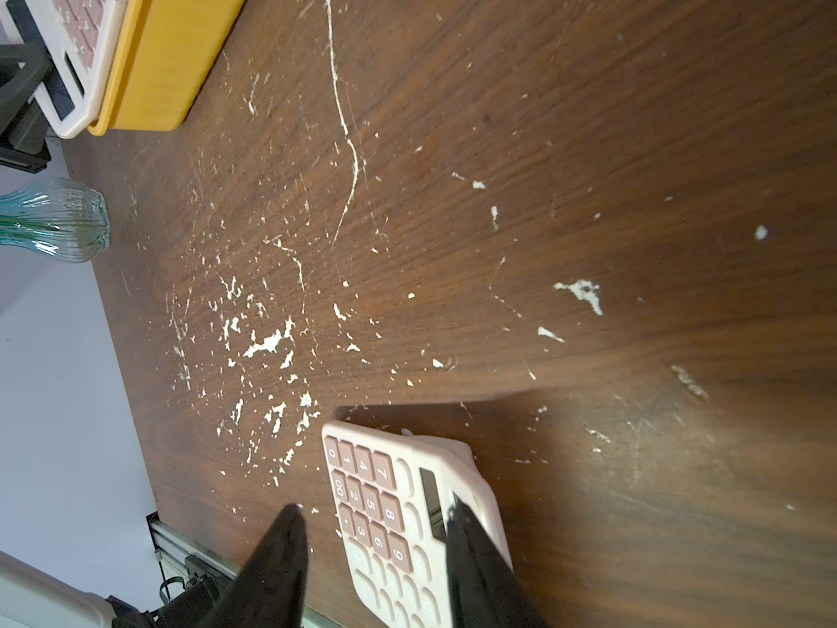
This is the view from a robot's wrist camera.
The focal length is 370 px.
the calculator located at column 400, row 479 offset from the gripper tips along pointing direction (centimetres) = 7.3
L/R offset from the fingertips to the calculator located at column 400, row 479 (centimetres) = right by 1.4
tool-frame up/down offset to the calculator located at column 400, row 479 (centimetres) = down by 6.4
